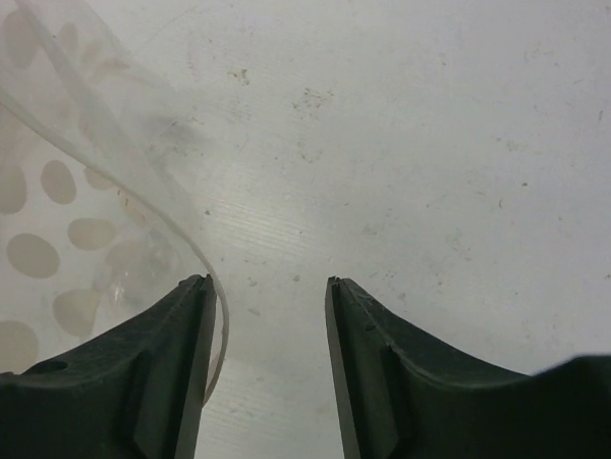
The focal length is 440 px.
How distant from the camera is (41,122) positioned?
37.0cm

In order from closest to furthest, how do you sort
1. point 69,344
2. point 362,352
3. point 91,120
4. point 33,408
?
point 33,408 < point 362,352 < point 69,344 < point 91,120

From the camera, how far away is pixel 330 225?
1.260ft

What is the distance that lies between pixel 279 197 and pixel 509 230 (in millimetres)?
204

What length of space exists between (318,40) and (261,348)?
0.280 meters

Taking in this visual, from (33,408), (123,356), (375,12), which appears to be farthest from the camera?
(375,12)

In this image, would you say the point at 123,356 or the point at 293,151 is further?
the point at 293,151

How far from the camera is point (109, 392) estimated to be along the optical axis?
58 mm

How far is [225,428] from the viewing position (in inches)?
13.96

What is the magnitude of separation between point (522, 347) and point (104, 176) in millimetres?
384

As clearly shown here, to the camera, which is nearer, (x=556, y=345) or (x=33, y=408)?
(x=33, y=408)

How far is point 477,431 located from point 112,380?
0.048 m

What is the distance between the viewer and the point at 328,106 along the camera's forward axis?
1.308ft

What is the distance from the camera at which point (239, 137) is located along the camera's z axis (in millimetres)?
388

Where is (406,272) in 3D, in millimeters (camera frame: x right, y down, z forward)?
(86, 37, 384)

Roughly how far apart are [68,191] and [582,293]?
1.479ft

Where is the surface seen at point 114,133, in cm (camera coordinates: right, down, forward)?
(-16.7, -8.4, 37.5)

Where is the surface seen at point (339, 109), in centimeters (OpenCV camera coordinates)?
(3.0, -10.7, 39.9)

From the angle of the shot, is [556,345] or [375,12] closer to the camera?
[556,345]

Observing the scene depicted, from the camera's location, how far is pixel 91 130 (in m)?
0.372

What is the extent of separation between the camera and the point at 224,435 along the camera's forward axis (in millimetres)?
354

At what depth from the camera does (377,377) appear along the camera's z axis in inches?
3.26

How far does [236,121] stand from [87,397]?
1.179ft
